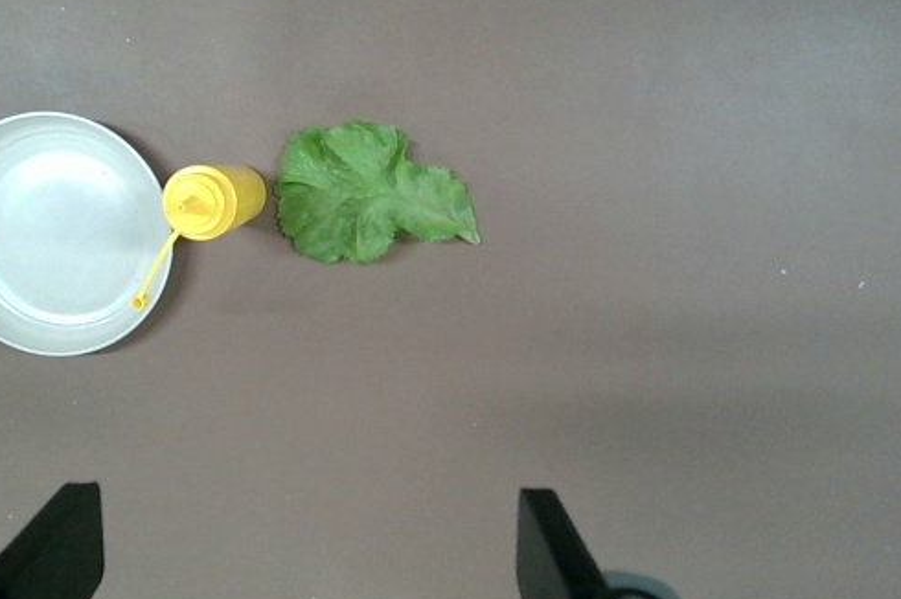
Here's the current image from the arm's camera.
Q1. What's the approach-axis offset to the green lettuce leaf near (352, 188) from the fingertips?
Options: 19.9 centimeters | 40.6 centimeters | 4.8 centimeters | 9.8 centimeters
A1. 40.6 centimeters

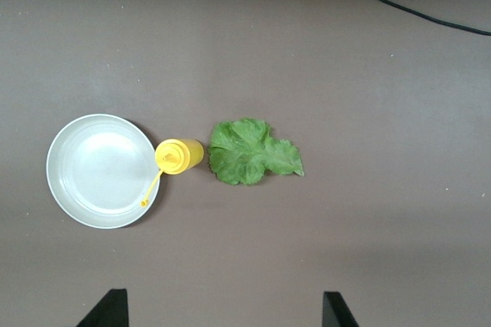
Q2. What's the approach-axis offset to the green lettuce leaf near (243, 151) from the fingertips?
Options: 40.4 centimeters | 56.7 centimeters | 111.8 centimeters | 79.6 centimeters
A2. 40.4 centimeters

